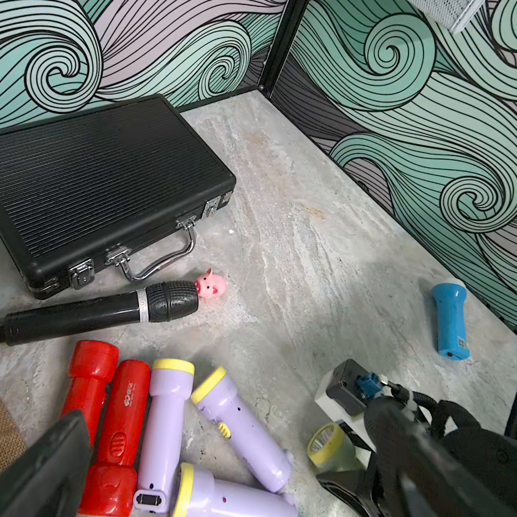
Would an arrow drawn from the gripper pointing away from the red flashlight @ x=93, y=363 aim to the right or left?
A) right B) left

A

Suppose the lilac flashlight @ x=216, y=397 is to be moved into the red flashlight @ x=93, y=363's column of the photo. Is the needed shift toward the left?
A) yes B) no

A

